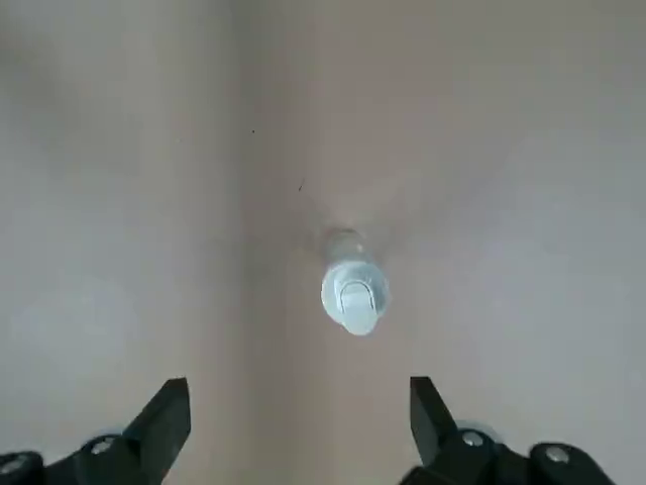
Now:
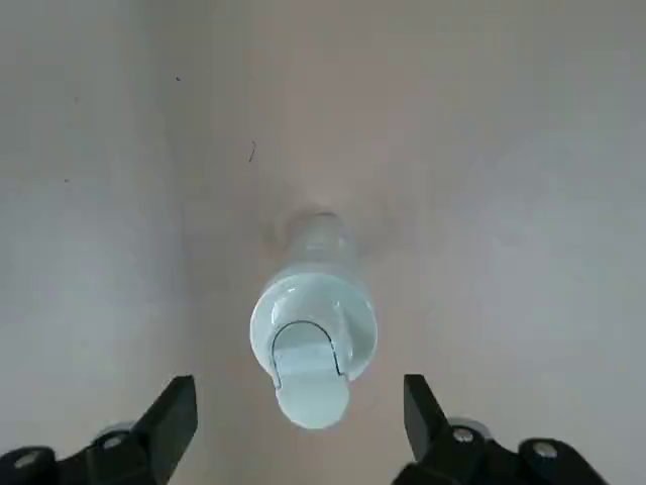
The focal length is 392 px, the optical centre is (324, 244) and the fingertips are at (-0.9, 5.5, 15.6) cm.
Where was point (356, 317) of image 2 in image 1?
[381, 287]
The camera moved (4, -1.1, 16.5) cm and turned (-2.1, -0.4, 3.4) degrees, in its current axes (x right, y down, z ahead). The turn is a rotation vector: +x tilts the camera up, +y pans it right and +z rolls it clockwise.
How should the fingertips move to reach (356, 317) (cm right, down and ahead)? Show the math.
Same point in image 1: (381, 287)
Lens distortion: small
Corrected for the turn = (381, 287) rotated by (2.1, 0.4, -3.4) degrees = (386, 269)
Parallax in y = 269 − 317 = -48 px
Pixels from centre = 269 − 244 = 25 px
Depth = (focal length × move down − pixels from centre × move ahead) / parallax = (392 × (-1.1) − 25 × 16.5) / (-48) = (-431.2 − 412.5) / (-48) = -843.7 / (-48) = 17.6 cm
Right of the camera = (x − centre x) × depth / focal length = (356 − 324) × 17.6 / 392 = 1.4 cm
Down from the camera = (y − centre y) × depth / focal length = (317 − 244) × 17.6 / 392 = 3.3 cm
Offset = (right, down, depth) − fingertips = (1.4, 3.3, 17.6) − (-0.9, 5.5, 15.6) = (2.3, -2.2, 2.0) cm
Between the fingers? no
